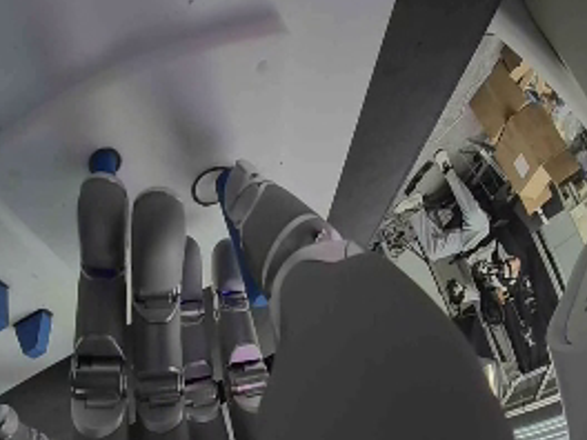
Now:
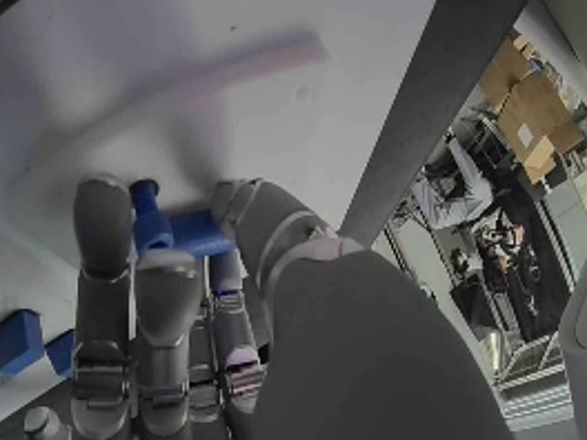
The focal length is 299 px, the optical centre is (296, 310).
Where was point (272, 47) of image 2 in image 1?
[230, 22]
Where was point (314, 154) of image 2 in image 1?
[285, 144]
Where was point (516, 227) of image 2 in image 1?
[513, 259]
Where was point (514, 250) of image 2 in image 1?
[510, 282]
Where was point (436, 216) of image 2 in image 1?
[434, 247]
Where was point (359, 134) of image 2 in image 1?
[332, 127]
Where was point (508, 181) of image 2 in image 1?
[504, 212]
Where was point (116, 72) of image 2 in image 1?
[82, 39]
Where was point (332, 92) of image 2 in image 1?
[298, 76]
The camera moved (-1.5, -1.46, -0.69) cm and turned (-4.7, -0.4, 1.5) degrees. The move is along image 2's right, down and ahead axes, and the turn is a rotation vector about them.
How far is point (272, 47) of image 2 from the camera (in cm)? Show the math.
In image 1: (230, 22)
Lens distortion: too large to triangulate
Estimated depth ≈ 7.8 cm
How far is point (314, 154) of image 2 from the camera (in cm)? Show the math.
In image 1: (285, 144)
Lens distortion: too large to triangulate
Estimated depth ≈ 13.7 cm
